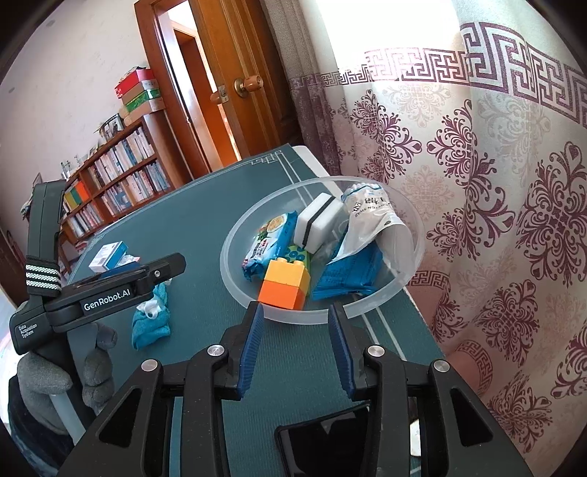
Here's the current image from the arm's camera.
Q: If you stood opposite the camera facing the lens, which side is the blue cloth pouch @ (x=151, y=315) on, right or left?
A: Right
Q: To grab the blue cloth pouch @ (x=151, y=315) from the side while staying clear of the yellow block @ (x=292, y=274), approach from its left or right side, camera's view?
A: Left
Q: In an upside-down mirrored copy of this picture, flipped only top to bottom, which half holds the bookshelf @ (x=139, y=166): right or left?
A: Left
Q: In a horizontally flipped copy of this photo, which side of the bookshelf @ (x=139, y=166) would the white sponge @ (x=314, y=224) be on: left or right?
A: Left
